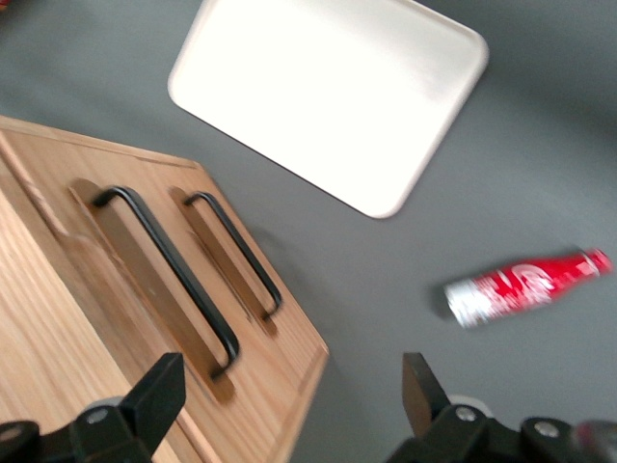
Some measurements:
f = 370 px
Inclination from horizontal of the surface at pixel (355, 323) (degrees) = 0
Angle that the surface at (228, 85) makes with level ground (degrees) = 0
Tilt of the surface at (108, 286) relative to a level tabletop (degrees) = 88
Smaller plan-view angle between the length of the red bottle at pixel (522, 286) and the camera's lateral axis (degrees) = 21
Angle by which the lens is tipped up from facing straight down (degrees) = 13
